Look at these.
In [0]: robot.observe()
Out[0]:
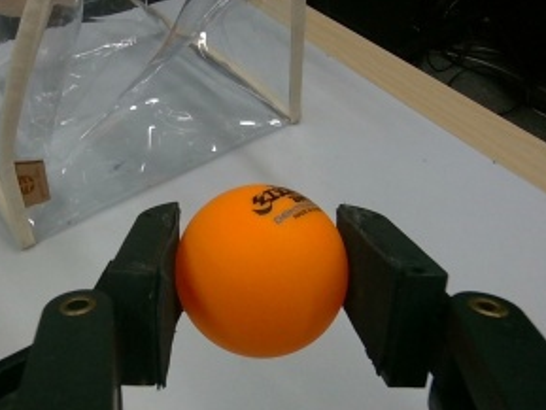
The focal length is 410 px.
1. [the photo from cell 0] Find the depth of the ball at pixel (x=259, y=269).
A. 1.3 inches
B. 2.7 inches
B. 2.7 inches
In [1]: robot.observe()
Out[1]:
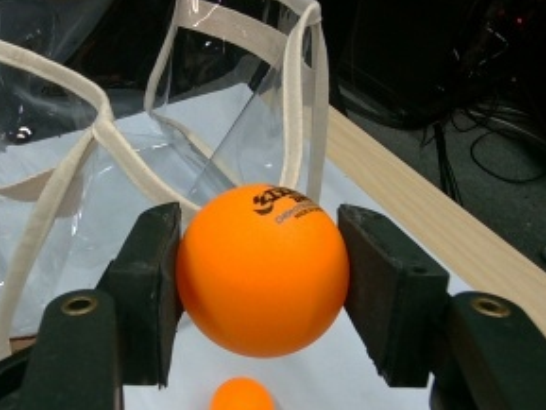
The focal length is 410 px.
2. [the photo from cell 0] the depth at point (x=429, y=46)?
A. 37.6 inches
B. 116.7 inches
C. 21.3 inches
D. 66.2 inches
D. 66.2 inches
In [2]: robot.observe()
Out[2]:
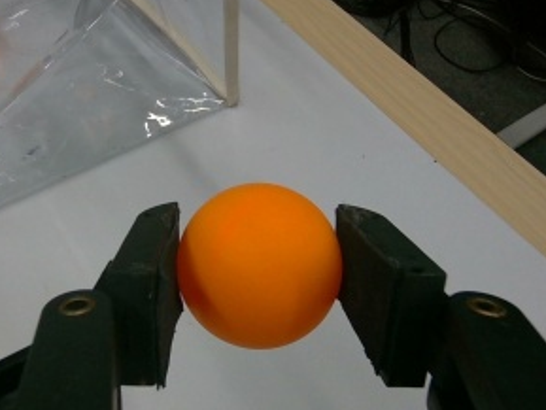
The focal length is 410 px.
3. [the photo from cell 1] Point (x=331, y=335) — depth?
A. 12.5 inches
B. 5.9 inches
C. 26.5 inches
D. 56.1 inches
A. 12.5 inches
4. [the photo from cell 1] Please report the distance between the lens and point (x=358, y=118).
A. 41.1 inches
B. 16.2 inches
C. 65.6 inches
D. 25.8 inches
C. 65.6 inches
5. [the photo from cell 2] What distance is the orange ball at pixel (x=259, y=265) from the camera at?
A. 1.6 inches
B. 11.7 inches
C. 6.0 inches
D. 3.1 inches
D. 3.1 inches
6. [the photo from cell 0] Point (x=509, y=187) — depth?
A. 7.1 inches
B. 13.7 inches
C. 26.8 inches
B. 13.7 inches
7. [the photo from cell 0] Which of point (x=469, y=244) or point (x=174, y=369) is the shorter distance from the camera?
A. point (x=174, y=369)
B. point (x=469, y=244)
A. point (x=174, y=369)
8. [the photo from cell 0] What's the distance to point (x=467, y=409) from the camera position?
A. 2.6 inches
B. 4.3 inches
A. 2.6 inches
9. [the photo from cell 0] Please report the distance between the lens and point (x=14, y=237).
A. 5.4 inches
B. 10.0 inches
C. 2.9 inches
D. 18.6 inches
B. 10.0 inches
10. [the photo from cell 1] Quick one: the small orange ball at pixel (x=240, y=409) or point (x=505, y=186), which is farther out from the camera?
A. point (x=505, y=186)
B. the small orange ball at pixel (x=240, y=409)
A. point (x=505, y=186)
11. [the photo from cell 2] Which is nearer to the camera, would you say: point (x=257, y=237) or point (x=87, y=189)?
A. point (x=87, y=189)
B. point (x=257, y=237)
B. point (x=257, y=237)
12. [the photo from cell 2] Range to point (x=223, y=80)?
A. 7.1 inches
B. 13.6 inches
B. 13.6 inches
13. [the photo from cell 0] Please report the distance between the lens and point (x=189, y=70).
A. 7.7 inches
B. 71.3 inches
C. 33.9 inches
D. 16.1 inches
D. 16.1 inches
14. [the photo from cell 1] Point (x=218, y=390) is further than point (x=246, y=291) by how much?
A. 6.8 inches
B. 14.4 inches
A. 6.8 inches
